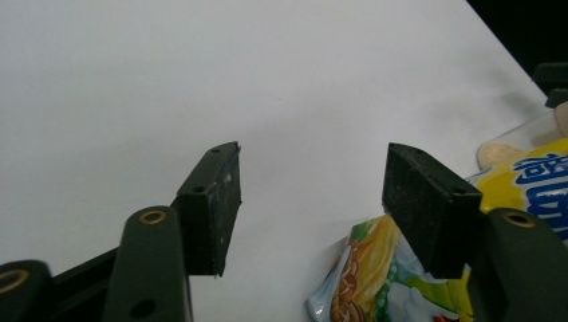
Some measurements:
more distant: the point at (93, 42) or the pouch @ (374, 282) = point at (93, 42)
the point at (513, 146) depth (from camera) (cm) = 29
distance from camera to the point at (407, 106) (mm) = 304
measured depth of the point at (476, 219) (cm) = 7
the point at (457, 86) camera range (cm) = 37
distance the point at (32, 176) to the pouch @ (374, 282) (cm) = 17
